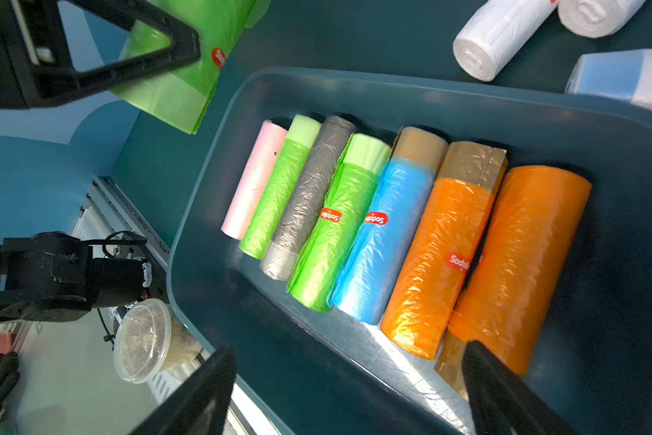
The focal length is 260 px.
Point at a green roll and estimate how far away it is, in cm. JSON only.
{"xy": [367, 153], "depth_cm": 22.1}
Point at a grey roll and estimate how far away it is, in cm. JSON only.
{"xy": [300, 214], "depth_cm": 24.2}
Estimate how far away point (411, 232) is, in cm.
20.3
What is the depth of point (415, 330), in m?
0.180
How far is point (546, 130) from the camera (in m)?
0.164
